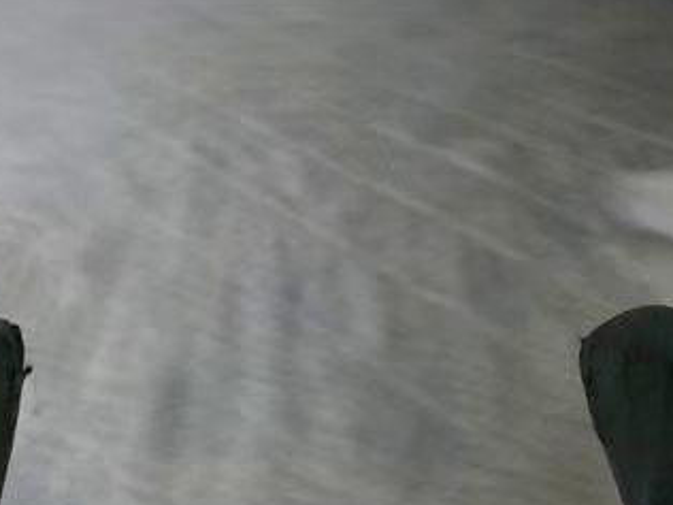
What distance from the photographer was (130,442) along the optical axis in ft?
1.698

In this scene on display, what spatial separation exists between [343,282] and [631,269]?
0.226 metres

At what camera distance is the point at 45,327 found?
0.597m

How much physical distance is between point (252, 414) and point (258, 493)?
6.3 centimetres

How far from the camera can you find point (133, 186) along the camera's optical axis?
2.484 ft

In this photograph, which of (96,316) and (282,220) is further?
(282,220)

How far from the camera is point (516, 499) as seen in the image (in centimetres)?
51.2

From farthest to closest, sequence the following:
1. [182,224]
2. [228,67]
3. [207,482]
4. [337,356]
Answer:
[228,67] → [182,224] → [337,356] → [207,482]

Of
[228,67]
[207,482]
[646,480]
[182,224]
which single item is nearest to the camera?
[646,480]

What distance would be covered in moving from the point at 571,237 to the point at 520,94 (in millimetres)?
264

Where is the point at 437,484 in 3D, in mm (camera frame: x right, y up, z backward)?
(59, -137, -514)

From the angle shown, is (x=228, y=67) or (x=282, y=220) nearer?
(x=282, y=220)

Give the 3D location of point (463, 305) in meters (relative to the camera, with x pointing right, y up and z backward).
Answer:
(0.093, -0.040, -0.656)

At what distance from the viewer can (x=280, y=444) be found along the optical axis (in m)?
0.527

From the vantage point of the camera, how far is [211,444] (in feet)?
1.712

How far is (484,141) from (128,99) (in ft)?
1.196

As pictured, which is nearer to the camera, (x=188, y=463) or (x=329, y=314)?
(x=188, y=463)

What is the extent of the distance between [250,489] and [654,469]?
428 millimetres

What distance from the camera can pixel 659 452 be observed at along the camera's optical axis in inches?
3.67

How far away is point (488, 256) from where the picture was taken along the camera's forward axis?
71.1cm

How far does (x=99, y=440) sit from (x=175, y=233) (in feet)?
0.747

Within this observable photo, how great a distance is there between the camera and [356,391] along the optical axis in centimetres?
57.2

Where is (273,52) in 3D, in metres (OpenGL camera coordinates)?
(-0.074, 0.231, -1.013)
